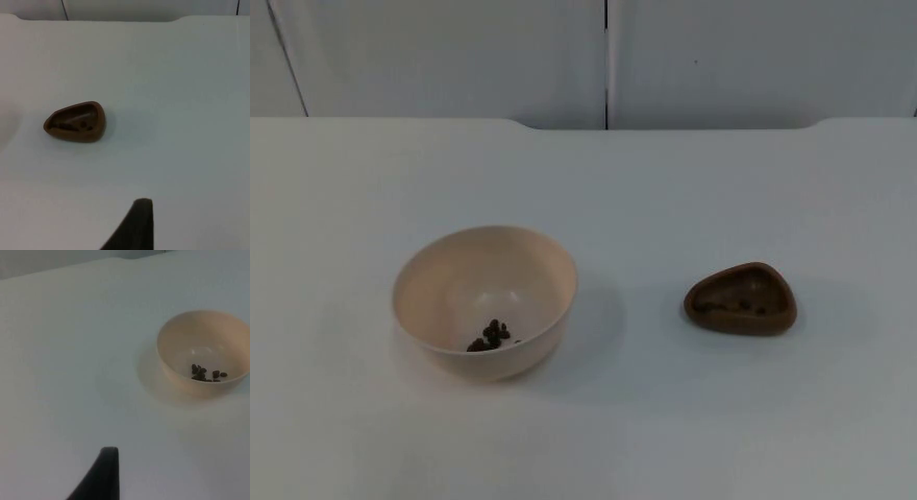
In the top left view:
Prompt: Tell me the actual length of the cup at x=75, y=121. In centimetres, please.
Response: 9.6 centimeters.

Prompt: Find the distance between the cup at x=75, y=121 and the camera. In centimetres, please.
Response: 50.8 centimeters.

